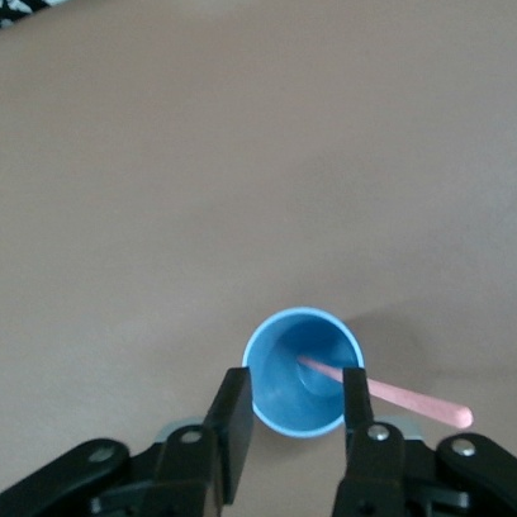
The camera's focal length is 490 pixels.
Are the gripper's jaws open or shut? They are open.
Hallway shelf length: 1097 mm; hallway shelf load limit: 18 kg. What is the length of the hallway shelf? The hallway shelf is 1097 mm long.
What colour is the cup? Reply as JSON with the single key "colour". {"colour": "blue"}
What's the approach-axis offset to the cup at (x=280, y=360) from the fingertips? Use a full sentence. Along where the gripper points, the separation between its tips and the cup at (x=280, y=360) is 8.2 inches.
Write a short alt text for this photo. A black robot gripper reaches towards a blue cup with a pink utensil sticking out of it, on a plain beige surface.
